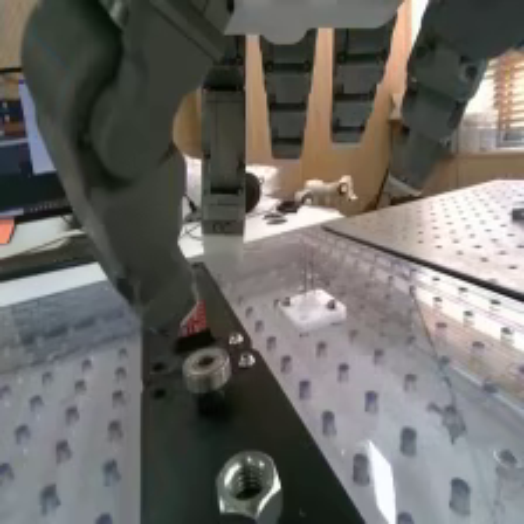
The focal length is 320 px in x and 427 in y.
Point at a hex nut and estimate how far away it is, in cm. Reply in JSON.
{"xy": [249, 485], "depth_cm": 10.0}
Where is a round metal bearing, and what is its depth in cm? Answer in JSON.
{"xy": [209, 370], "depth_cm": 14.9}
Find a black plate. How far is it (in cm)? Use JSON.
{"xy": [298, 433], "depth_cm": 13.3}
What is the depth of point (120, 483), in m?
0.135
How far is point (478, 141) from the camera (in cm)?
239.2
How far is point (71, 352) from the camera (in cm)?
24.3
